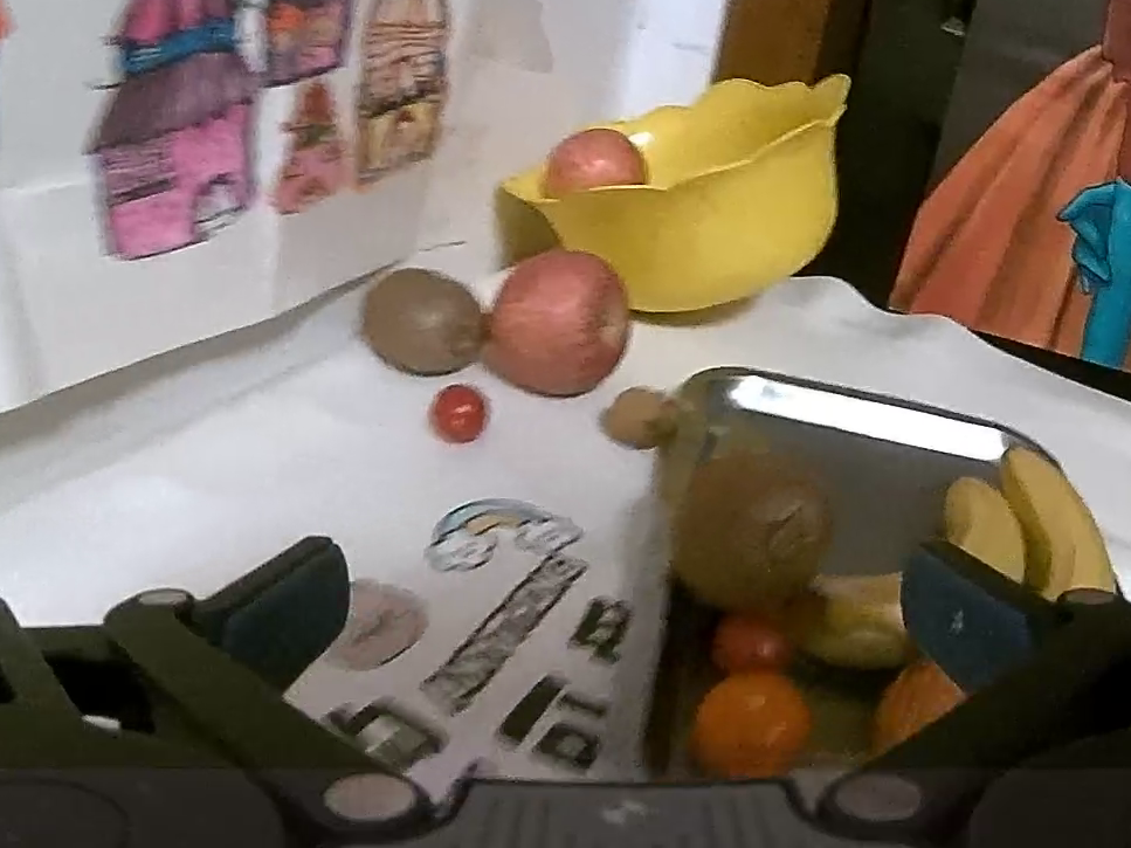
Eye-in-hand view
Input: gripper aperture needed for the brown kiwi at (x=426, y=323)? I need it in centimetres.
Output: 6.3 cm
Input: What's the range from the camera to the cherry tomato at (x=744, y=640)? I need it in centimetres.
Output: 26.0 cm
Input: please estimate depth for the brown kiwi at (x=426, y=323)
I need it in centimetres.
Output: 40.2 cm
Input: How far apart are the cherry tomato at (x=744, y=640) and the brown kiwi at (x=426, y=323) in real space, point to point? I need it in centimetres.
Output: 21.8 cm
